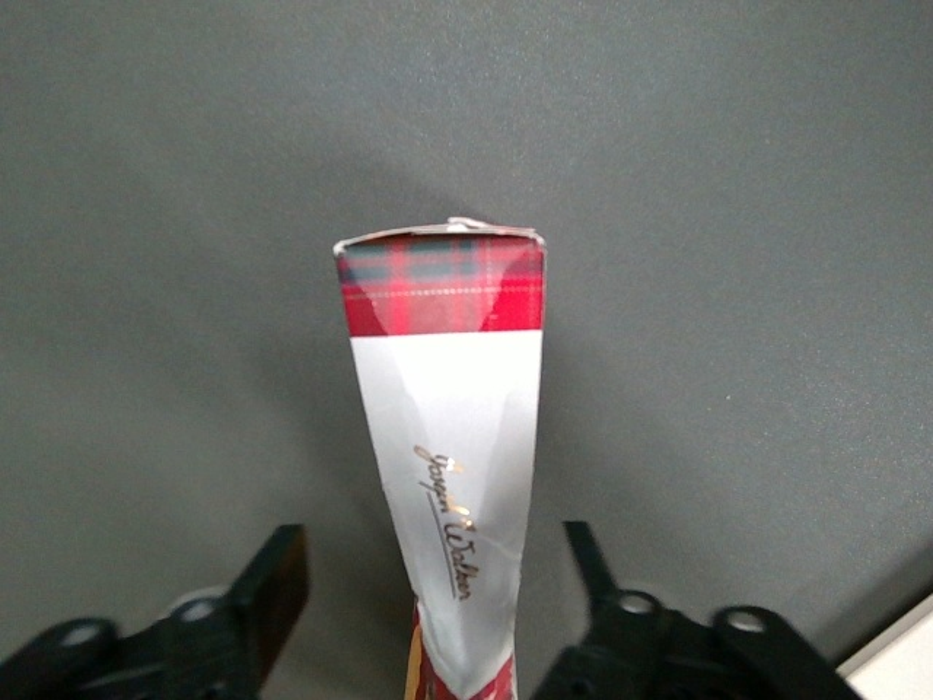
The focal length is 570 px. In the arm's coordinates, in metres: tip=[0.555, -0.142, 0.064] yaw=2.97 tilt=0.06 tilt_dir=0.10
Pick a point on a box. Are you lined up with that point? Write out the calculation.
Box: pixel (445, 395)
Going straight down, the gripper lands at: (428, 538)
Gap right in the picture ≈ 0.010 m
Gap up in the picture ≈ 0.054 m
Picture right, in the arm's axes = (cos(yaw), sin(yaw)) = (cos(2.97), sin(2.97)) = (-0.985, 0.171)
Picture up, in the arm's axes = (-sin(yaw), cos(yaw)) = (-0.171, -0.985)
Move = gap right * picture right + gap up * picture up = 0.010 * (-0.985, 0.171) + 0.054 * (-0.171, -0.985) = (-0.019, -0.051) m
New position = tip + move = (0.555, -0.142) + (-0.019, -0.051) = (0.536, -0.193) m
Length of the move = sqrt((-0.019)^2 + (-0.051)^2) = 0.054 m
Lined up (within 0.02 m)? 0.054 >= 0.02, so no
